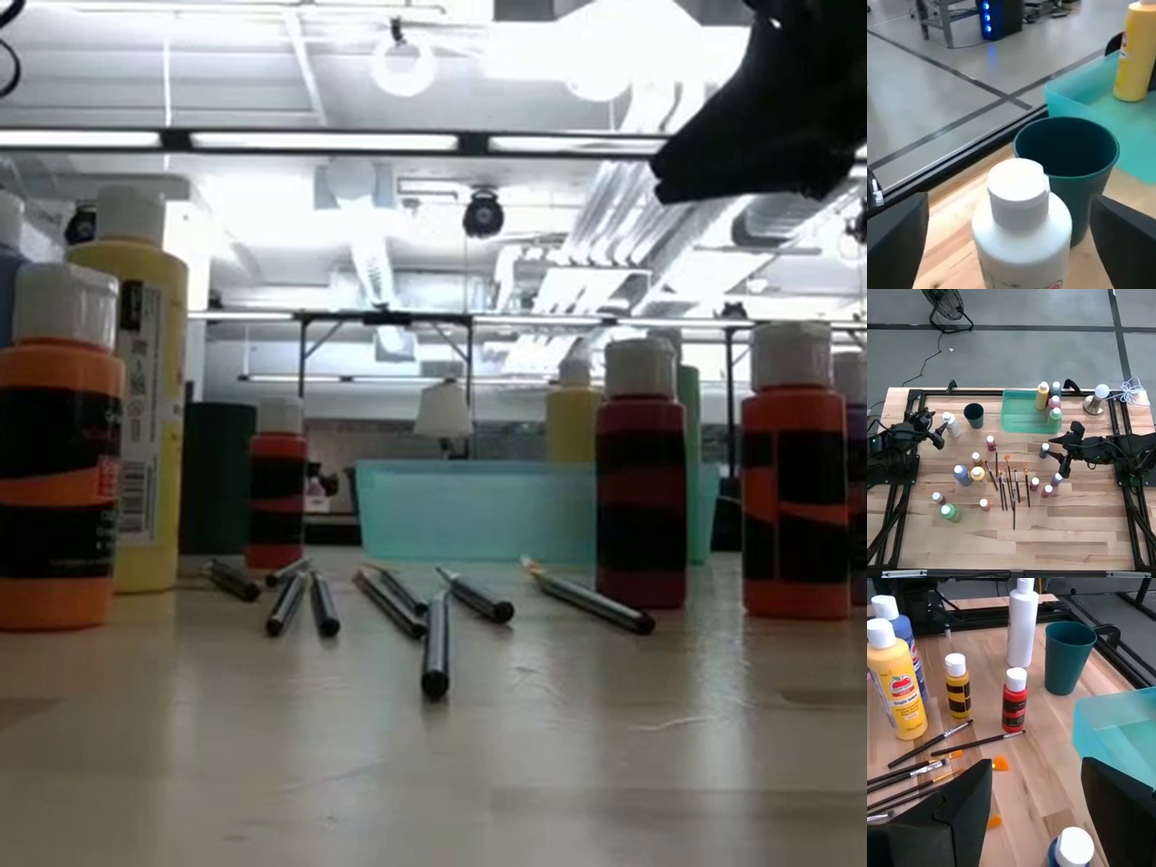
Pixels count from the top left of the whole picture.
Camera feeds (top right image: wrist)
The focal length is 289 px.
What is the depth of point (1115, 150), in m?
0.216
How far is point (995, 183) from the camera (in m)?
0.123
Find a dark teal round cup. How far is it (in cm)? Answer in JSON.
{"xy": [1067, 169], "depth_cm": 27.8}
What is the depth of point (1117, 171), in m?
0.343
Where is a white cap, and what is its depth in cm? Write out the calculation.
Location: (1019, 191)
Edges: (1018, 158), (1018, 230)
Span in pixels = 230 - 158 = 72 px
Actual span ≈ 3.2 cm
Distance from the camera = focal length * actual span / span in pixels = 289 * 3.2 / 72 = 12.8 cm
